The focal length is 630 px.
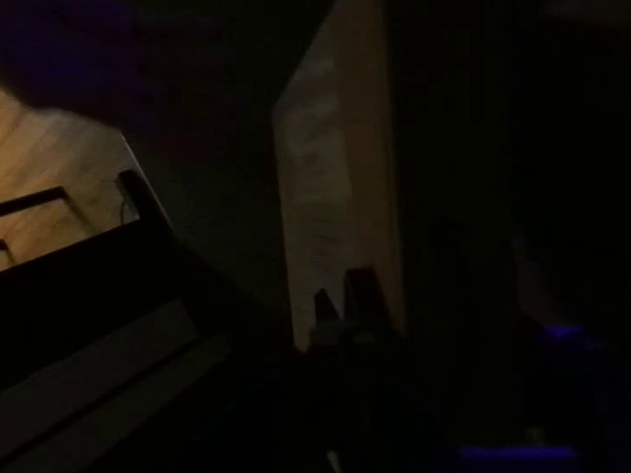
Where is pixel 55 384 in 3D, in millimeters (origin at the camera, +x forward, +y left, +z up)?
(1467, 614, -349)

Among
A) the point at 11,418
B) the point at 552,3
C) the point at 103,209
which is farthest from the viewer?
the point at 103,209

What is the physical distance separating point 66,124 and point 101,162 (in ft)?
0.595

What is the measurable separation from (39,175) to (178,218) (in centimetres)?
65.1

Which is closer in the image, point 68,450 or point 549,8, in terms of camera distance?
point 549,8

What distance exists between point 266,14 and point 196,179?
562 millimetres

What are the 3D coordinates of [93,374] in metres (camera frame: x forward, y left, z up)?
(1.533, 0.548, -0.342)

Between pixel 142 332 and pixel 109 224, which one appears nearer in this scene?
pixel 142 332

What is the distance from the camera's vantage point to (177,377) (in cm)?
166.7

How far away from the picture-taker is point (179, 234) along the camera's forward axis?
1.853m

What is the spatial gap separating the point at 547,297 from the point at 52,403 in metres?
1.222

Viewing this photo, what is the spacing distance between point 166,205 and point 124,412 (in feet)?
1.990

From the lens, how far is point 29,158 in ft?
7.066

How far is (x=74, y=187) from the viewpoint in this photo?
2.045 m

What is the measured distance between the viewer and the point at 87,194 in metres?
2.018

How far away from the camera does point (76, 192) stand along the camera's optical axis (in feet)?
6.720

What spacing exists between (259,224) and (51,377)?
64.0 centimetres

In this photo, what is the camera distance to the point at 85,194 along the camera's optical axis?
2.025 m

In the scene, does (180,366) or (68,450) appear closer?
(68,450)

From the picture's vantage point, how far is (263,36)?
134.6 cm

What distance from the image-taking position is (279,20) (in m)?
1.311

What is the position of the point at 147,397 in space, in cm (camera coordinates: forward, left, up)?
(158.6, 42.9, -41.0)

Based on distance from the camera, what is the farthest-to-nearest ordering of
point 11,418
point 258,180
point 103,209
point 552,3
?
point 103,209 > point 258,180 > point 11,418 > point 552,3
